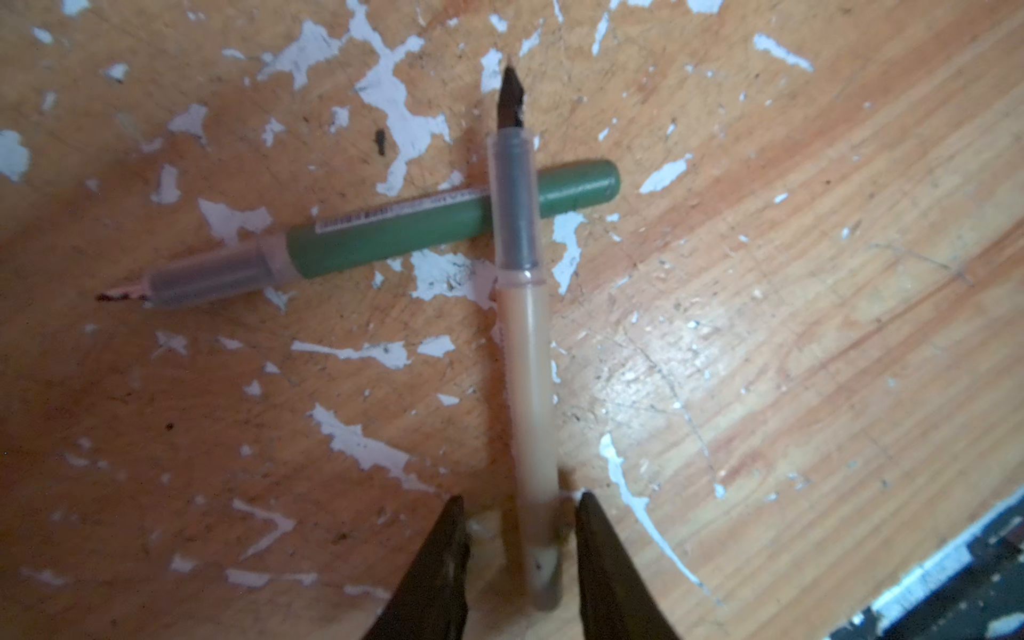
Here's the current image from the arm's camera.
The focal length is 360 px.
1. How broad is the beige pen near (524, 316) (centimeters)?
1.1
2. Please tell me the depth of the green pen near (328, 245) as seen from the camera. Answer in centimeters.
8.2
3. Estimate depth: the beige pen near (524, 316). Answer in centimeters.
8.3
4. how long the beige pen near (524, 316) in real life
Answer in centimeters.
12.7
